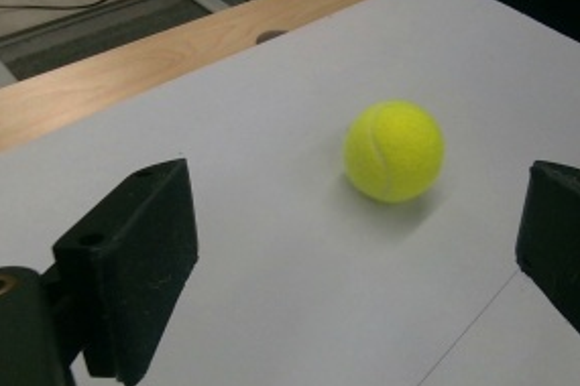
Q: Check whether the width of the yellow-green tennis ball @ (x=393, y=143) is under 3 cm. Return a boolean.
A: false
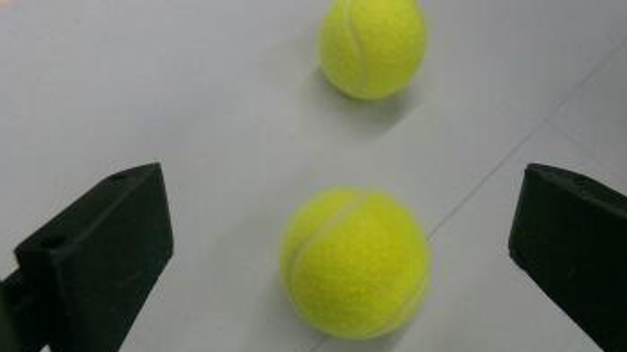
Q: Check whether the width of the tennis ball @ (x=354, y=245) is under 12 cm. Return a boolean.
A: true
